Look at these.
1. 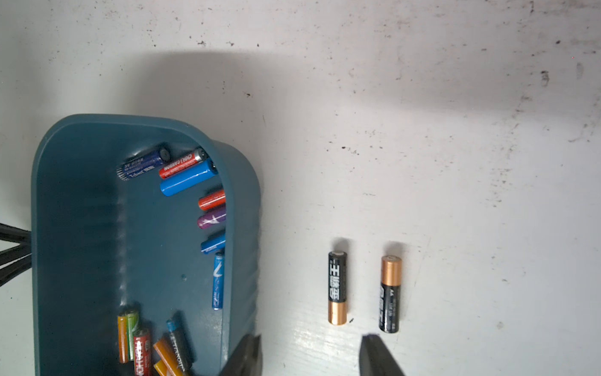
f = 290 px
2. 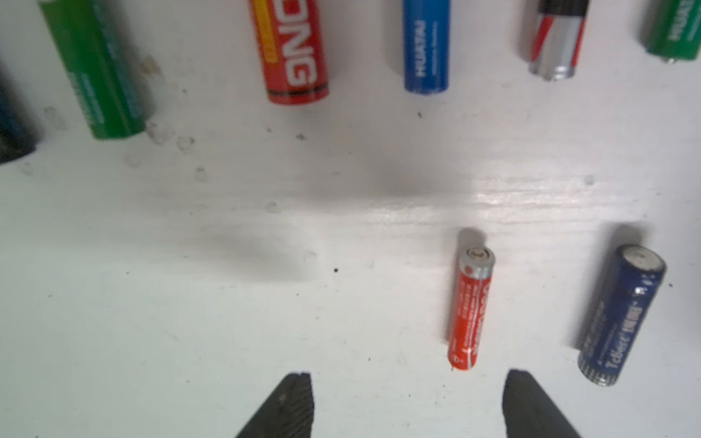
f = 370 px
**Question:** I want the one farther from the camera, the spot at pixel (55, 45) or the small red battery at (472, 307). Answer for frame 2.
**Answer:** small red battery at (472, 307)

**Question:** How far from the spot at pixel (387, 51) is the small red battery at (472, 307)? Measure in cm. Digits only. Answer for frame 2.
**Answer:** 7.3

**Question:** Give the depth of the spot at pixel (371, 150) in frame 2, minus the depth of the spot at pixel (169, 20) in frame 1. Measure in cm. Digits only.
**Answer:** -14.6

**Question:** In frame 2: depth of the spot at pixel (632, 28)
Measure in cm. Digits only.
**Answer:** 7.1

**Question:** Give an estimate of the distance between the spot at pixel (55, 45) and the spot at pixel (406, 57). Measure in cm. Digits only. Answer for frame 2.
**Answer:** 7.0

